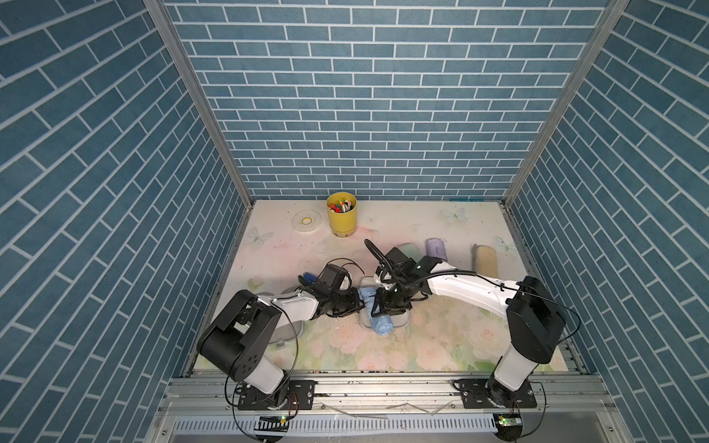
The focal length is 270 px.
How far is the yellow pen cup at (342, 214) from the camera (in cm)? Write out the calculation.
Endpoints: (328, 214), (357, 214)
Actual size ≈ 10.6 cm
Apparent size = 357 − 328 = 29 px
Distance = focal length × actual size ÷ apparent size = 270 × 10.6 ÷ 29 = 98.7 cm
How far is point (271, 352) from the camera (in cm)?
82.9
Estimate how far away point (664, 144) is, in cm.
61.1
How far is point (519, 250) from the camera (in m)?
1.095
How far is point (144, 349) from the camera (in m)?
0.679
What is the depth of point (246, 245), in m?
1.092
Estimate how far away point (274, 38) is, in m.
0.776
